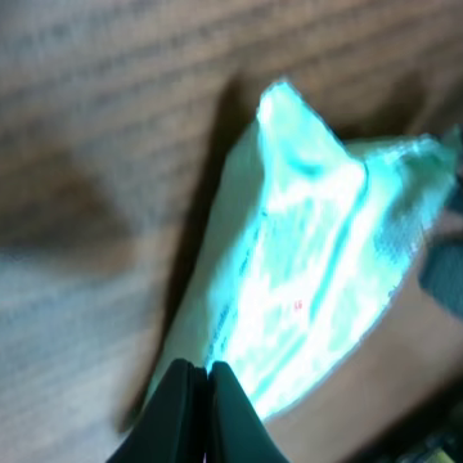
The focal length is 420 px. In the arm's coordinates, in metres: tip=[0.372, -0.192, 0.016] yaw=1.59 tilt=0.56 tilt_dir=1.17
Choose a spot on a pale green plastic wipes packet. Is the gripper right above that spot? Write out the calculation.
Pale green plastic wipes packet: at (327, 207)
Going straight down, the gripper lands at: (149, 307)
Error right in the image ≈ 0.041 m
Error up in the image ≈ 0.030 m
Image right, in the arm's axes = (cos(yaw), sin(yaw)) = (cos(1.59), sin(1.59)) = (-0.019, 1.000)
Image up, in the arm's axes = (-sin(yaw), cos(yaw)) = (-1.000, -0.019)
Move = error right * image right + error up * image up = 0.041 * (-0.019, 1.000) + 0.030 * (-1.000, -0.019) = (-0.031, 0.040) m
Target = tip + move = (0.372, -0.192) + (-0.031, 0.040) = (0.341, -0.152) m
Length of the move = sqrt((-0.031)^2 + 0.040^2) = 0.051 m
Lined up (within 0.02 m)? 0.051 >= 0.02, so no
